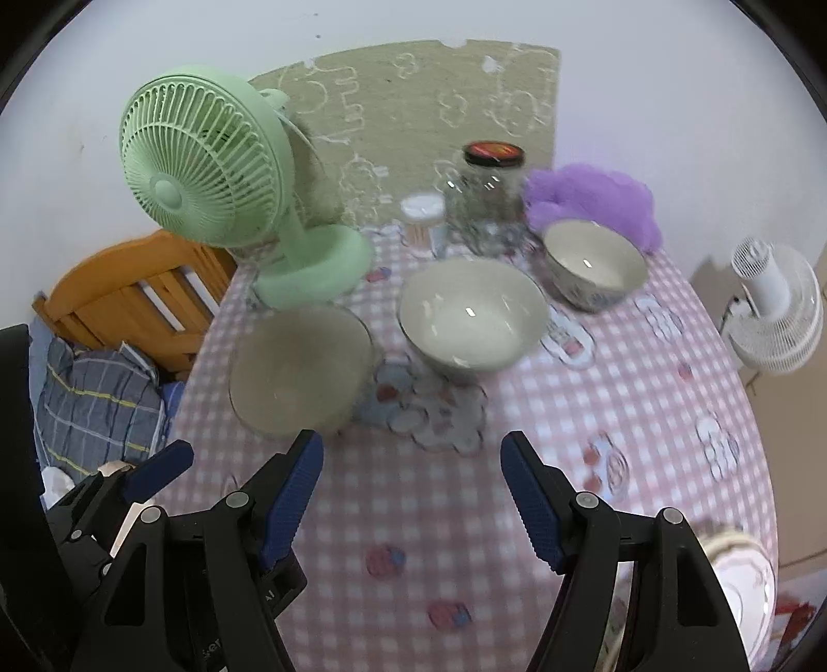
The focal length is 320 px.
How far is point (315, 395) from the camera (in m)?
0.265
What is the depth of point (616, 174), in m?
0.334
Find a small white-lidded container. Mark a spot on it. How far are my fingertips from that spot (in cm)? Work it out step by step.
Where the fingertips would meet: pixel (413, 442), depth ≈ 12.9 cm
Small white-lidded container: pixel (423, 211), depth ≈ 35.6 cm
Ahead = object depth - fingertip depth = 35.6 - 12.9 = 22.7 cm
Right of the fingertips ≈ 1.4 cm
Down from the fingertips ≈ -20.9 cm
Distance = √(ahead² + right² + down²) = √(22.7² + 1.4² + (-20.9)²) = 30.9 cm
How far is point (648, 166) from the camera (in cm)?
34.0
